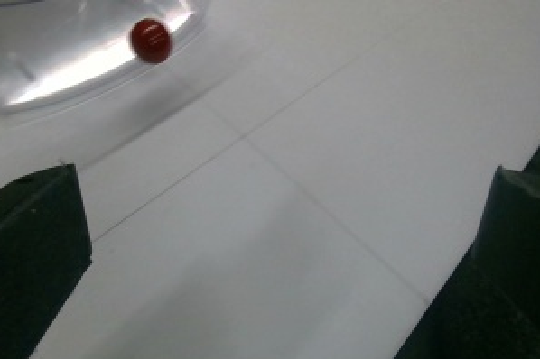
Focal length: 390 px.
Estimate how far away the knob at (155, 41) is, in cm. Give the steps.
Real size ≈ 1.6 cm
Opposite edges: (130, 41), (172, 41)
Apparent size = 172 - 130 = 42 px
Depth = focal length × real size / apparent size = 390 × 1.6 / 42 = 14.9 cm
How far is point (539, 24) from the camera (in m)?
0.286
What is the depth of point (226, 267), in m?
0.150
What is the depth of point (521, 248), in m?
0.073
